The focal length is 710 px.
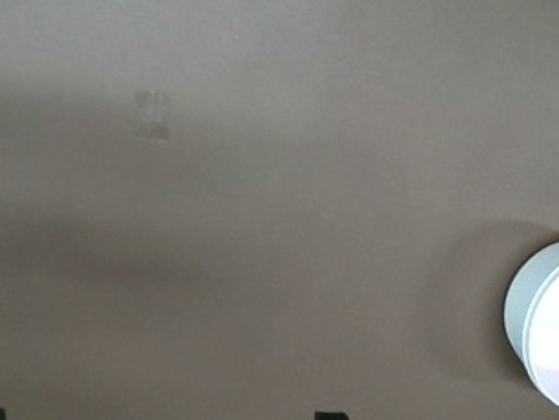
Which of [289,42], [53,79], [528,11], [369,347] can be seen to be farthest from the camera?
[369,347]

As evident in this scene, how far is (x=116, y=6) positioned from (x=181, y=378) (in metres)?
0.247

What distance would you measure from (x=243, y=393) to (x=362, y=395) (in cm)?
8.5

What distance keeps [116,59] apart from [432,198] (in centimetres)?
22.8

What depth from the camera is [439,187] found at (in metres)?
0.487

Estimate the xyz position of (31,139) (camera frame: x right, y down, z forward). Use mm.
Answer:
(-151, -43, 418)

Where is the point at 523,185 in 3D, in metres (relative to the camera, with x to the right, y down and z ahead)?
(0.164, -0.017, 0.500)

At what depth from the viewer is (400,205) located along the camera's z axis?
48.4 centimetres

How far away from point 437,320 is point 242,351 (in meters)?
0.139

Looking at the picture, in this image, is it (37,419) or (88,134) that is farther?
(37,419)

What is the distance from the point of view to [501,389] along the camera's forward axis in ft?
1.764

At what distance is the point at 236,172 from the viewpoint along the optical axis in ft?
1.485

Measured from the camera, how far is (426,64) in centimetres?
46.4

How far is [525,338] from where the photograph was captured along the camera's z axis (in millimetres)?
490

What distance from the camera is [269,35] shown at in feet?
1.431

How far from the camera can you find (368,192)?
0.476 metres

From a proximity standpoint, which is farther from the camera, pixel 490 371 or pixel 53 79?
pixel 490 371

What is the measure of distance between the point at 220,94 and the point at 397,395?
249mm

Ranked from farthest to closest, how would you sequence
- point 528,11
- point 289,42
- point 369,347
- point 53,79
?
point 369,347, point 528,11, point 289,42, point 53,79

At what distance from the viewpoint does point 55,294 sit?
1.459 feet

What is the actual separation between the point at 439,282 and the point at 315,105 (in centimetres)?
15.4

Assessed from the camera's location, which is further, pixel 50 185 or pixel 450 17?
pixel 450 17

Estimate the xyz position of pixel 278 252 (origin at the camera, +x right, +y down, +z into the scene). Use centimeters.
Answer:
(-0.2, 2.8, 47.2)
